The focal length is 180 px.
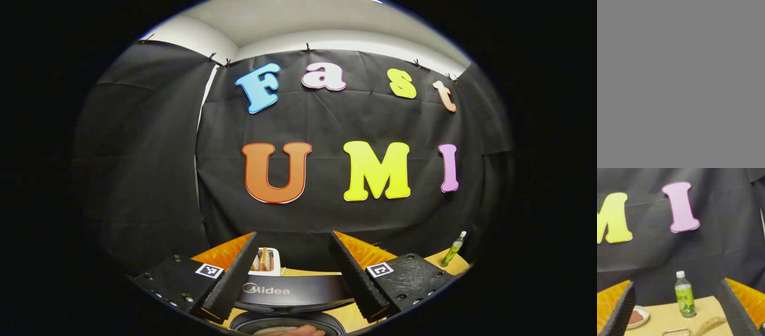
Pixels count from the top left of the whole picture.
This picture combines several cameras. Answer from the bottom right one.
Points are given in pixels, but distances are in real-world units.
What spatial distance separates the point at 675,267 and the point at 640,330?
459mm

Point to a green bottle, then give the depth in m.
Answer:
[683, 295], 0.636 m

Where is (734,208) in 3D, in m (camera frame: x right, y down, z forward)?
(0.297, -0.259, 0.926)

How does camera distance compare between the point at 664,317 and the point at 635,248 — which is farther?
the point at 635,248

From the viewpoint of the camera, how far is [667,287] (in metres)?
0.967

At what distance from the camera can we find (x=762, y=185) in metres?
0.833

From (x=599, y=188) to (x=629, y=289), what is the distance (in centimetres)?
91.8

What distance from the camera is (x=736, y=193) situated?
0.913m

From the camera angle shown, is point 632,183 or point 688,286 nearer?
point 688,286

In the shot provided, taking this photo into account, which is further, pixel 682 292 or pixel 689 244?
pixel 689 244

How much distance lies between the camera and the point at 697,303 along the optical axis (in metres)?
0.775

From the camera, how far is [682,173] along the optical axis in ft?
2.935

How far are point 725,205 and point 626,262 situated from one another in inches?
25.12

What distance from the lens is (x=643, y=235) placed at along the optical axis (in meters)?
0.919

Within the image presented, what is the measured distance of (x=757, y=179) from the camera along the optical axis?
2.744 ft

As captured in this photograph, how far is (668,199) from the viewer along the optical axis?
90.5cm

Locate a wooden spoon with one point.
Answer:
(704, 330)

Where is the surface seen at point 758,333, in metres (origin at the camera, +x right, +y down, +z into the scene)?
(0.040, 0.051, 0.079)

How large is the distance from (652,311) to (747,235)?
2.170 feet
